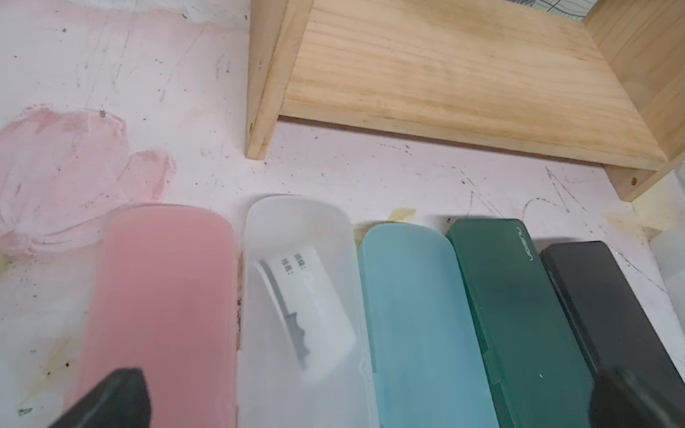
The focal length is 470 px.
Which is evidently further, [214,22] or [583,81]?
[583,81]

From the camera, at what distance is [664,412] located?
82 mm

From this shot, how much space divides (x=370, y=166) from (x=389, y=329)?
0.136m

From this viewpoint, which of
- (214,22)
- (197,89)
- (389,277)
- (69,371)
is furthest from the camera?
(214,22)

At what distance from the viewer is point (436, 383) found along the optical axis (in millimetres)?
308

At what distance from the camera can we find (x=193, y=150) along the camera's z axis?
13.89 inches

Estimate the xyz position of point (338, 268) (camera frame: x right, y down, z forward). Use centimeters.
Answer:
(-0.2, 3.1, 32.3)

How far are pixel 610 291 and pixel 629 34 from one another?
0.271 m

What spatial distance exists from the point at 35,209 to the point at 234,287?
127 mm

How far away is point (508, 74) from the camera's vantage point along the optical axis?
16.48 inches

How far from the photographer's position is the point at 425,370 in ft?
1.016

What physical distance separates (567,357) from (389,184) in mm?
173

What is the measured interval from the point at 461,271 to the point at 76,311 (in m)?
0.243

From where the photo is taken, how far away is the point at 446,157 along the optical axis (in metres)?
0.435

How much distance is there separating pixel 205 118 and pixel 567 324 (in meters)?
0.306

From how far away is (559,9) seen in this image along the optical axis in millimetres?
675

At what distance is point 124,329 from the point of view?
0.266 m

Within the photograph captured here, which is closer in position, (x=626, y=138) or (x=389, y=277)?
(x=389, y=277)

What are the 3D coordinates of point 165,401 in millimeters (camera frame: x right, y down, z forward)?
(-86, 83, 258)

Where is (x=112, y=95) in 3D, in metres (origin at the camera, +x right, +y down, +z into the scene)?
(-0.171, -0.085, 0.355)

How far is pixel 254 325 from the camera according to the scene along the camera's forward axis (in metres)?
0.290

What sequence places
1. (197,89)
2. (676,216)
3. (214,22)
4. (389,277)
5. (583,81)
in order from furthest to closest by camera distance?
(676,216)
(583,81)
(214,22)
(197,89)
(389,277)

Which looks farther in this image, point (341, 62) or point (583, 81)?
point (583, 81)
